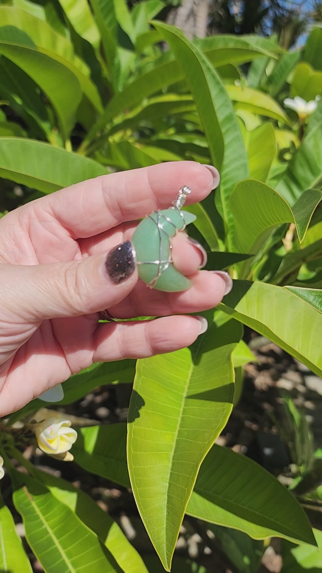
The silver wire wrap: how long (metres)?
0.05m.
Need to know how long the green aventurine stone is before moving on. Answer in metres.
0.03m.
Where along the depth axis is the silver wire wrap, counting from the camera (metres)?
0.27m.
